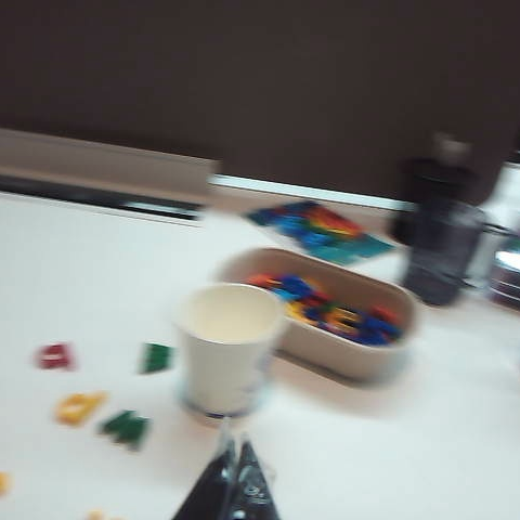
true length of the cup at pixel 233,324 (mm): 94
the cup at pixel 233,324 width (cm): 6.2
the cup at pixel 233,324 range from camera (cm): 37.6
